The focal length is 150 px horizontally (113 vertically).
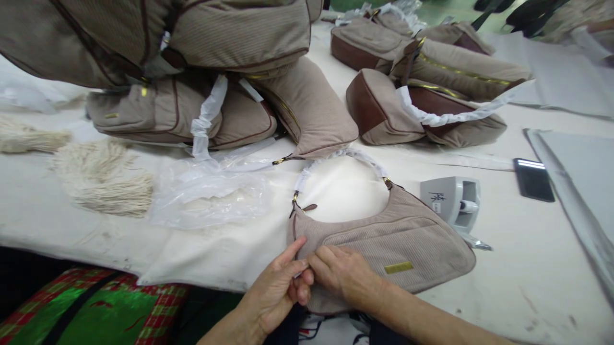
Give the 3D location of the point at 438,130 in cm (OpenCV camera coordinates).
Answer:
(36.5, -15.1, 42.0)

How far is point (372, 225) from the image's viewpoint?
28.3 cm

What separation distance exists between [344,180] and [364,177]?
0.207 feet

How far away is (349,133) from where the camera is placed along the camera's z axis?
39.4cm

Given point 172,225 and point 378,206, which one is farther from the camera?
point 378,206

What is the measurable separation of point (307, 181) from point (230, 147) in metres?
0.258

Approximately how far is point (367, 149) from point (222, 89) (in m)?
0.432

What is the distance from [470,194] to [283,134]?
53.0 cm

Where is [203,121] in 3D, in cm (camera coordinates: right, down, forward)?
(-21.7, -13.6, 31.1)

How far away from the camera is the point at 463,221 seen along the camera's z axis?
0.348m

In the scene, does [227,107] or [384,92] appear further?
[384,92]

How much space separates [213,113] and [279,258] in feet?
1.273

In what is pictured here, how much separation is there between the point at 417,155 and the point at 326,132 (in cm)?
35.3

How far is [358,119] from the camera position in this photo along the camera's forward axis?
481mm

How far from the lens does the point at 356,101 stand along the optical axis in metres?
0.482

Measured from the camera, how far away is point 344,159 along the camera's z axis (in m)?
0.459

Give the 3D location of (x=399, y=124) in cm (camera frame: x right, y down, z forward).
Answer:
(23.8, -16.2, 38.7)

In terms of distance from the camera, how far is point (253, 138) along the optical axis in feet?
1.365

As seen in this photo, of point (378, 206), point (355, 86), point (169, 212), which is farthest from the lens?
point (355, 86)

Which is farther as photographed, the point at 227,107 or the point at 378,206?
the point at 378,206

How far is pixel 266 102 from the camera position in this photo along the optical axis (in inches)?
15.44

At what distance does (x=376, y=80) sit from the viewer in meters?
0.444

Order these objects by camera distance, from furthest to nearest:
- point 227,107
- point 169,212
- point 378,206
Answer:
point 378,206 → point 227,107 → point 169,212
